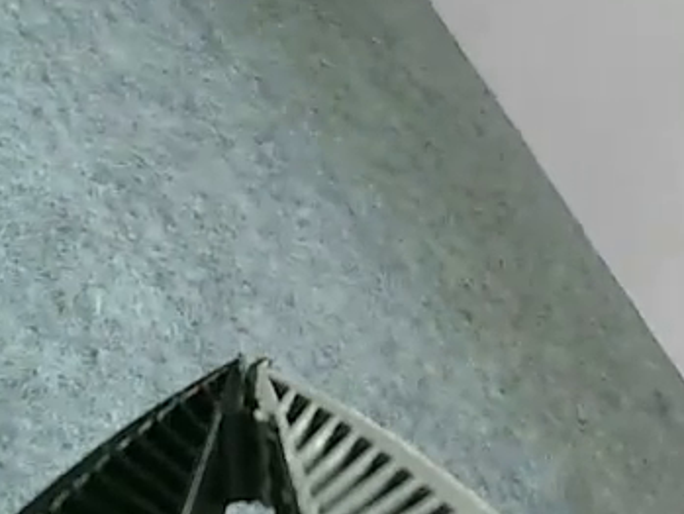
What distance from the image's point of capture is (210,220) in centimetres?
28.9

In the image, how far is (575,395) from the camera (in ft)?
1.251

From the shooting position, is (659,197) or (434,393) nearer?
(434,393)

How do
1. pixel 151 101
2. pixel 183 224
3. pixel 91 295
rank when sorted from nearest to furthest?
pixel 91 295
pixel 183 224
pixel 151 101

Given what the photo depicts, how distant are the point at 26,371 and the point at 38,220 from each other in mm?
47

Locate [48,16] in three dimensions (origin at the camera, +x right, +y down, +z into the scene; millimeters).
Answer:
(-97, -79, 289)

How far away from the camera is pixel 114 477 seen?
103mm

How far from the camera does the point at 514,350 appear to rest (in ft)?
1.211

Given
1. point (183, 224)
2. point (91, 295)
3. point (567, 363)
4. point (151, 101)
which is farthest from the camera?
point (567, 363)

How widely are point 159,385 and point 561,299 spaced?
0.236 metres

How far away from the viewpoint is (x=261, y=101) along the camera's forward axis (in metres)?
0.346

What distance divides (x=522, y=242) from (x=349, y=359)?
0.512ft

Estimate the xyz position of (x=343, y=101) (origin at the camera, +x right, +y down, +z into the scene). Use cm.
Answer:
(0.1, -6.8, 38.6)

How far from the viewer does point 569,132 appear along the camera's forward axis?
0.485m

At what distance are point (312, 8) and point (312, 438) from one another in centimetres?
33.1

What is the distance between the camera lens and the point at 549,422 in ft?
1.171

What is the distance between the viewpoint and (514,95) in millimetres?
499

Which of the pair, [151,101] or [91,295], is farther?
[151,101]

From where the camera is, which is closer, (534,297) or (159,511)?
(159,511)

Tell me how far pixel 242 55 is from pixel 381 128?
0.244ft

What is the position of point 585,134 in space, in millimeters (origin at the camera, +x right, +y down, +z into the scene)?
(130, -66, 481)

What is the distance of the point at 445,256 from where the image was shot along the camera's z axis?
1.224ft

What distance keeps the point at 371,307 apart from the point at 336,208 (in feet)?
0.140
